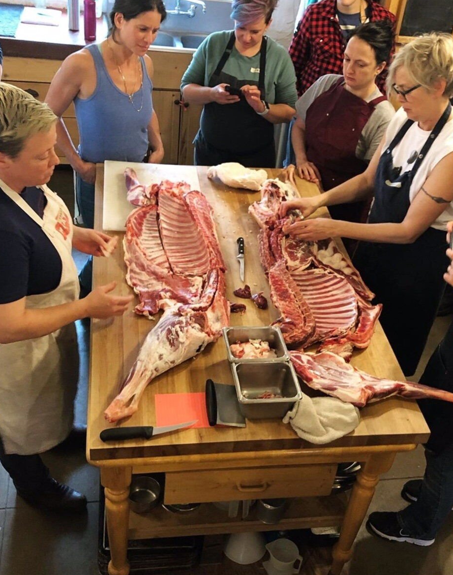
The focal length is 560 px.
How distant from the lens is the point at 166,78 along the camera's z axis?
164 inches

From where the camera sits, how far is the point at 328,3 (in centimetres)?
333

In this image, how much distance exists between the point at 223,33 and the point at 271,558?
8.12 ft

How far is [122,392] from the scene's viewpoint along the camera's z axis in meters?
1.56

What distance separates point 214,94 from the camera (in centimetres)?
285

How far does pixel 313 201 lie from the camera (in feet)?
8.04

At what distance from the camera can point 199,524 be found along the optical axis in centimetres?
192

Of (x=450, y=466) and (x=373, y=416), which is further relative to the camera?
(x=450, y=466)

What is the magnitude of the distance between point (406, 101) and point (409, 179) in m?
0.30

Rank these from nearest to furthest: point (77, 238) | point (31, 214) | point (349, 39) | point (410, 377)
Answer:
point (31, 214), point (77, 238), point (349, 39), point (410, 377)

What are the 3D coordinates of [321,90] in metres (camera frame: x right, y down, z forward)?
(0.48, -1.00, 2.84)

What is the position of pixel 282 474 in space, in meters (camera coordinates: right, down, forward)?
(0.17, 0.59, 1.77)

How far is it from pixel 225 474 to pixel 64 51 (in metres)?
3.32

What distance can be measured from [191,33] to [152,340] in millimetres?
3670

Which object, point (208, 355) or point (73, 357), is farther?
point (73, 357)

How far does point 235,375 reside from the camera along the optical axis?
156 cm

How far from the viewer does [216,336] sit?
1.78 metres

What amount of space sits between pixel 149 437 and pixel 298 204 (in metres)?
1.29

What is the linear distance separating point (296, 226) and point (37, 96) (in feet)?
9.17

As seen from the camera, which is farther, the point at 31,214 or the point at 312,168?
the point at 312,168

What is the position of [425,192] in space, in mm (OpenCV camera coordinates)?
(728, -348, 2043)

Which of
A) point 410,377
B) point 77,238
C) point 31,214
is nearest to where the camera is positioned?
point 31,214

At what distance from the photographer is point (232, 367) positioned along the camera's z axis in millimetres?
1586
